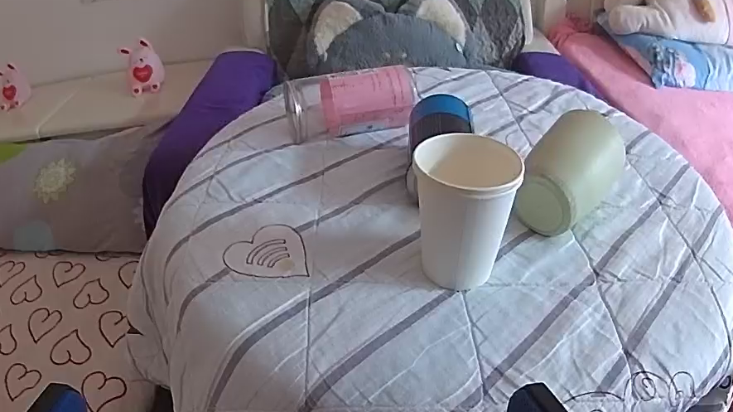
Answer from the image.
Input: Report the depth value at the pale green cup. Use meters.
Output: approx. 0.351 meters
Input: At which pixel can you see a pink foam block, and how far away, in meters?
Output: pink foam block not visible
